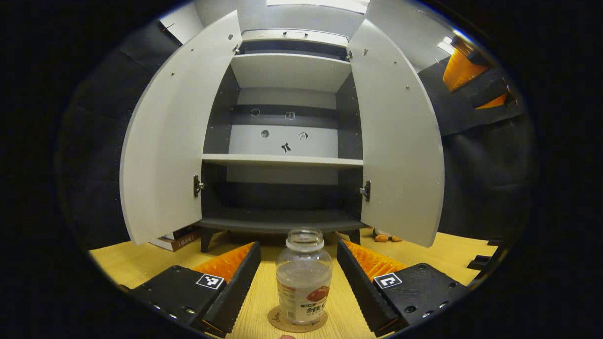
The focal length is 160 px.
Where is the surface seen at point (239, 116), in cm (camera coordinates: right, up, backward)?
(-27.2, 26.6, -62.3)

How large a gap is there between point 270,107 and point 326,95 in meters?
0.281

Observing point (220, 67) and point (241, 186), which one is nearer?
point (220, 67)

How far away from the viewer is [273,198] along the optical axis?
2.008 ft

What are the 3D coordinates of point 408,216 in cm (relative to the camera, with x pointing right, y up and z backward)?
(20.1, -9.8, -23.6)

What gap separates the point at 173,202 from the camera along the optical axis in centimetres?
22.0

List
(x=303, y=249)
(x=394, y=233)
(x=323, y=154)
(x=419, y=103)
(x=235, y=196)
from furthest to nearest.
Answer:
(x=323, y=154) > (x=235, y=196) > (x=394, y=233) > (x=419, y=103) > (x=303, y=249)

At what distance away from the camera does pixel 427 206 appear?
0.192 metres

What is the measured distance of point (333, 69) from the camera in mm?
496

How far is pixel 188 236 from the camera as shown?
1.236 ft

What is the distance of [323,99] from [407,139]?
555mm

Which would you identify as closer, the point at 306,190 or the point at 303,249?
the point at 303,249

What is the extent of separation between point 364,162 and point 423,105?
9.95 inches

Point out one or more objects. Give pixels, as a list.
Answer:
- round coaster [297,327]
- wooden desk [429,253]

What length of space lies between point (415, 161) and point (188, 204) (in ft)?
1.537

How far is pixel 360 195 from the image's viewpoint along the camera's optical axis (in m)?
0.431

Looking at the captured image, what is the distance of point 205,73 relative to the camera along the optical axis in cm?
27.3

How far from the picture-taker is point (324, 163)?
39.6 centimetres
